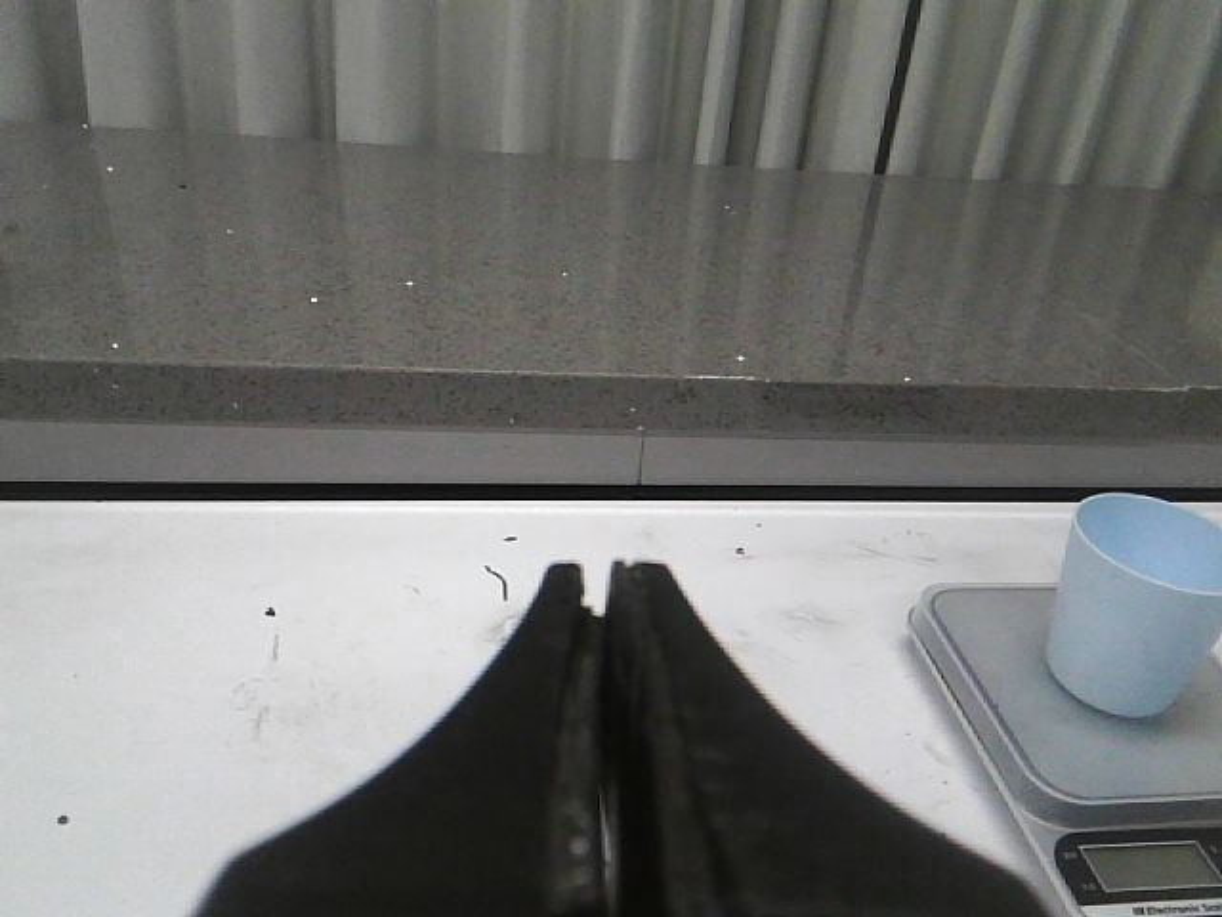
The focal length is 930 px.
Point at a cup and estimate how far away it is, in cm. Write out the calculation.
Position in the image: (1135, 629)
Edges: (1115, 714), (1163, 502)
Size in the image = √((1163 − 1115)² + (714 − 502)²) = 217 px
True size ≈ 10.1 cm
Distance from the camera = focal length × true size ÷ size in the image = 930 × 10.1 ÷ 217 = 43.3 cm
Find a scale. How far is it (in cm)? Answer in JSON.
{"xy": [1114, 797], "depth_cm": 39.7}
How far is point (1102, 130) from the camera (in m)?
1.20
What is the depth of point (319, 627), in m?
0.50
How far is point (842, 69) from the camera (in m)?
1.12
